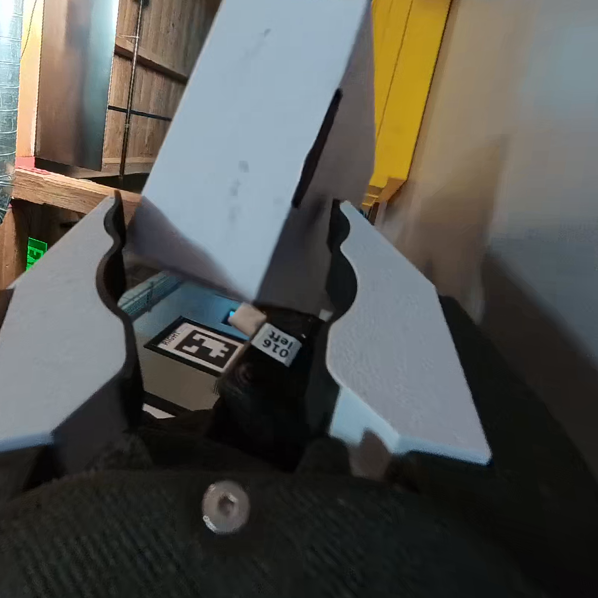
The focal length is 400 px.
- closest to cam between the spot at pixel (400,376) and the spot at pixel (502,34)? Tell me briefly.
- Should be the spot at pixel (400,376).
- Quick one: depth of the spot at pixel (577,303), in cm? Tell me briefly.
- 14.2 cm.
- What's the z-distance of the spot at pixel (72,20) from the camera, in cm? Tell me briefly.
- It's about 204.2 cm away.
